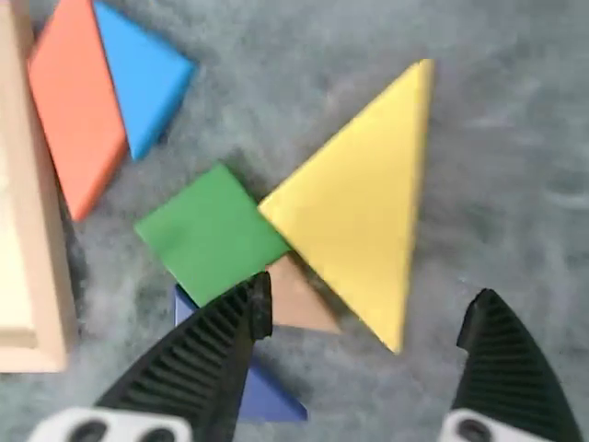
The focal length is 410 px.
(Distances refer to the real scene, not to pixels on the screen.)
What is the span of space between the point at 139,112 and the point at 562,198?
0.14 metres

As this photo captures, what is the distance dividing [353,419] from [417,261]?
0.213 feet

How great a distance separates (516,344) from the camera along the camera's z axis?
0.09m

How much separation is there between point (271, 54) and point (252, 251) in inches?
2.44

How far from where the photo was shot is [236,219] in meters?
0.13

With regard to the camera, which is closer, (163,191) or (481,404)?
(481,404)

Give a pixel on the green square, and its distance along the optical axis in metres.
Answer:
(210,231), 0.132 metres

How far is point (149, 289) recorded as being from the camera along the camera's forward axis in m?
0.15

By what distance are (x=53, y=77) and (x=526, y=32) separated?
0.14m

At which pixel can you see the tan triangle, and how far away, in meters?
[300, 301], 0.138 meters

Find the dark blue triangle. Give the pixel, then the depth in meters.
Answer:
(261, 397), 0.147 meters

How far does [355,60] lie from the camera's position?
0.425 ft

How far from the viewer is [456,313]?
0.15 meters

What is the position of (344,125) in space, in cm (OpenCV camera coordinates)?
(1.3, -3.1, 13.3)

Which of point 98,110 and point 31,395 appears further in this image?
point 31,395

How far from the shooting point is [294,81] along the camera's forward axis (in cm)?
13.1

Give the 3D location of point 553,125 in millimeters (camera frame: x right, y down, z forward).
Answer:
(79, -30, 132)

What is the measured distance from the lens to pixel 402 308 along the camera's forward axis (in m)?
0.15

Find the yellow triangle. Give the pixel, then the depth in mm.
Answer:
[363, 212], 130 mm

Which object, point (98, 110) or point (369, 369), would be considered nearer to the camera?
point (98, 110)

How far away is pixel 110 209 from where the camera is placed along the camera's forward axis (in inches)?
5.51
